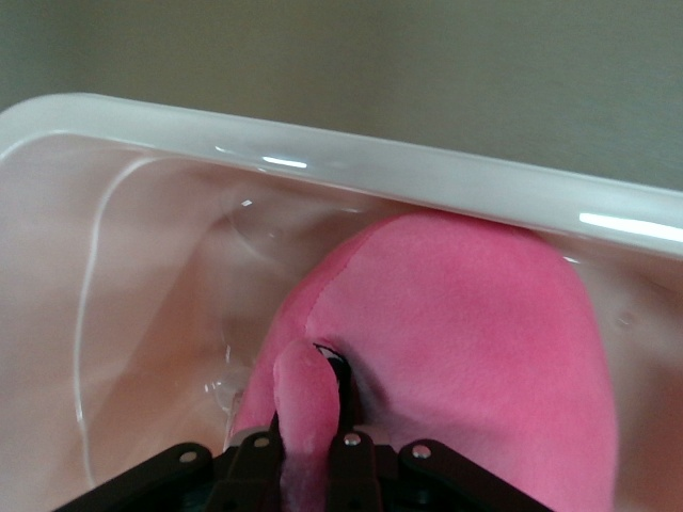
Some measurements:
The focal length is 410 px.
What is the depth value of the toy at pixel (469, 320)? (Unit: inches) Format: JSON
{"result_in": 5.7}

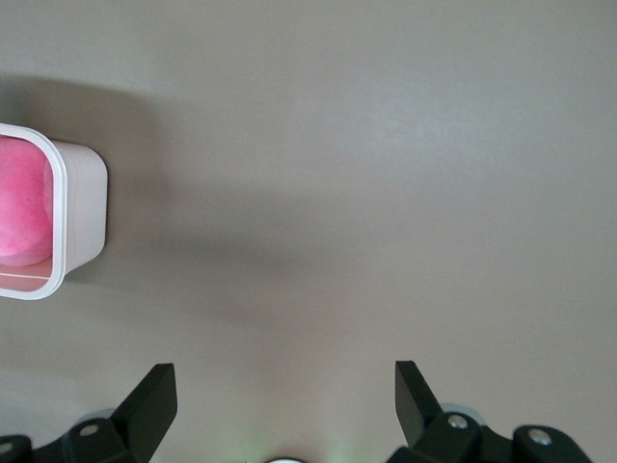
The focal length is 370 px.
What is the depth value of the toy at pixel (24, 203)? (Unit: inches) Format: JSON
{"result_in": 20.6}

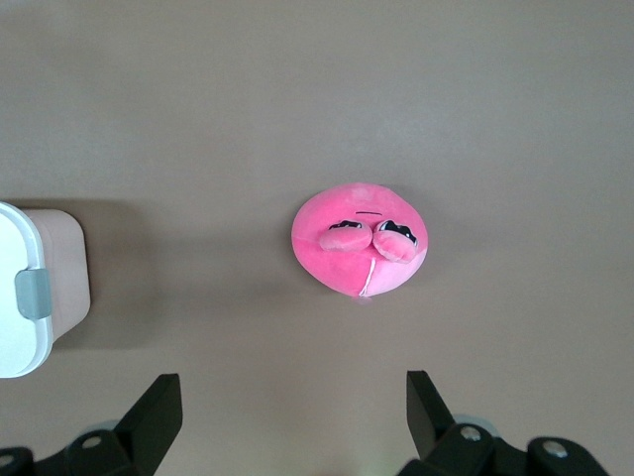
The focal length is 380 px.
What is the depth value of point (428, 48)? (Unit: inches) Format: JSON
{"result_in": 22.3}

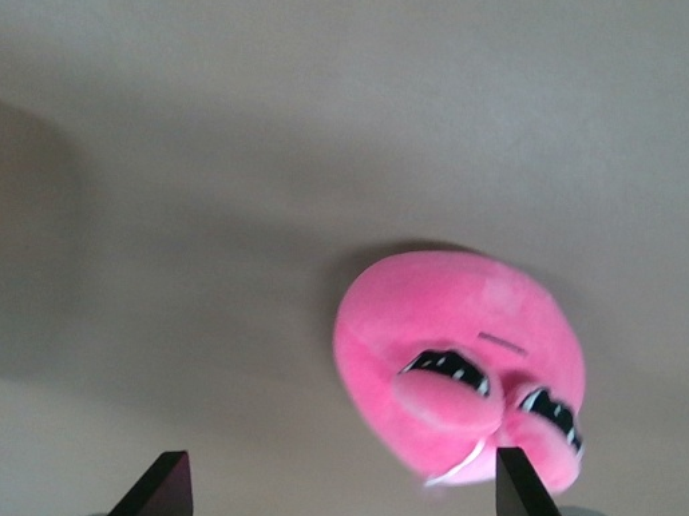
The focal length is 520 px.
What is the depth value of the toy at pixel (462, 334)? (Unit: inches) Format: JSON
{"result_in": 12.5}

